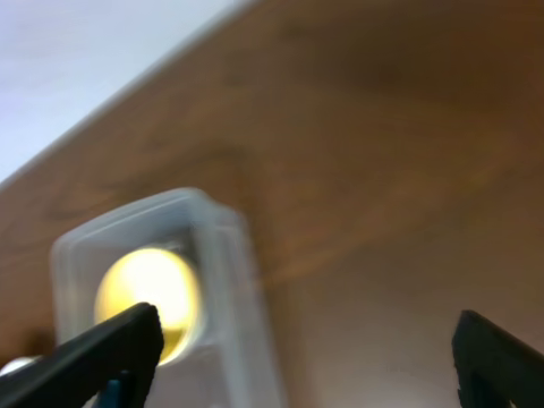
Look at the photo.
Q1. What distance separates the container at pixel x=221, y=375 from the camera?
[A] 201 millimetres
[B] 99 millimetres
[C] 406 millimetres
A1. C

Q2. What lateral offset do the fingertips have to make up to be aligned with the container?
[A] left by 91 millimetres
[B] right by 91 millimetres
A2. A

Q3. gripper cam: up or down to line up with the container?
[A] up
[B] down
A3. B

